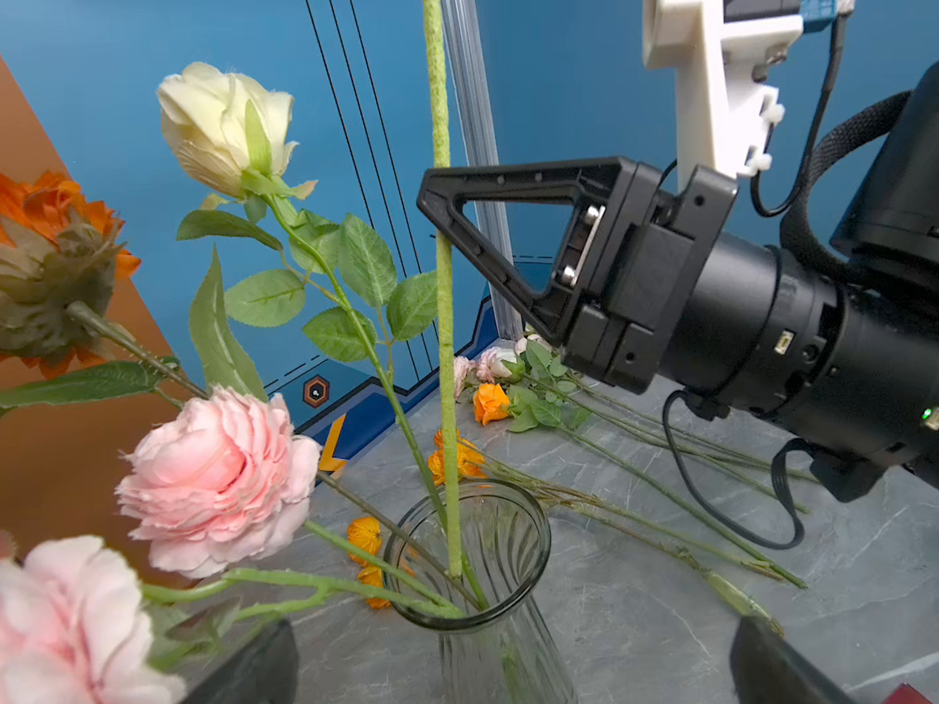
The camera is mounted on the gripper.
Suppose the white rose at (205, 98) stays put and the orange flower at (6, 248) is blown away from it. Would the orange flower at (6, 248) drift to the right in the photo? Format: JSON -> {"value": "no"}
Suppose an object were set at the exact midpoint of the orange flower at (6, 248) and the white rose at (205, 98). Would it show up right of the orange flower at (6, 248) in the image? Format: JSON -> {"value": "yes"}
